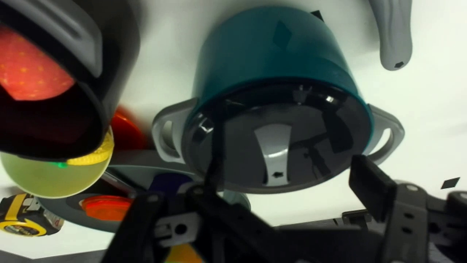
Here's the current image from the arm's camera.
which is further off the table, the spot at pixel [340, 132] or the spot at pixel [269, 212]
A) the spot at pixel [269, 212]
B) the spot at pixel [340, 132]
B
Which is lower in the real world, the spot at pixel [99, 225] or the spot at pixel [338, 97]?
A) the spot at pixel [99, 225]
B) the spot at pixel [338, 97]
A
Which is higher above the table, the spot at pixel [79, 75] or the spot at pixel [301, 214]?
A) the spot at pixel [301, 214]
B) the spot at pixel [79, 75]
B
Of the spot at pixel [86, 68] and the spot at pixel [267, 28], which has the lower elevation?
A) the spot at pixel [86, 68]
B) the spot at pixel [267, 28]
B
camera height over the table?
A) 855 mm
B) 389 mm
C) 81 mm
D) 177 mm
D
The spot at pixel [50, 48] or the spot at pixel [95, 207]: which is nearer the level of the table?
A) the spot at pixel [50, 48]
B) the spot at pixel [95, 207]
B
